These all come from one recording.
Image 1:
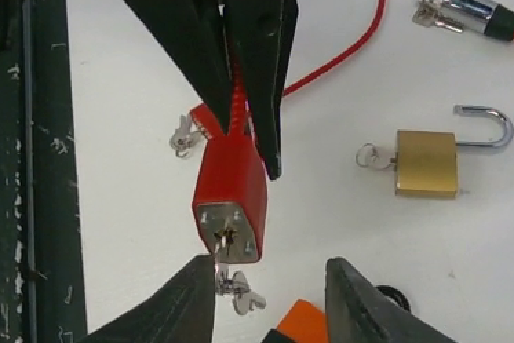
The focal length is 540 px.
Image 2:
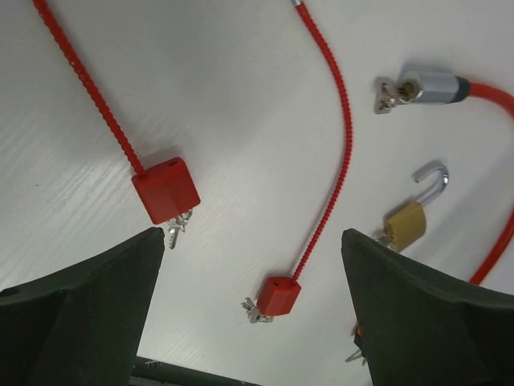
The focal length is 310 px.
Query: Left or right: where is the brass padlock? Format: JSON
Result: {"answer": "right"}
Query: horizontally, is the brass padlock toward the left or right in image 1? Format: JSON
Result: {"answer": "right"}
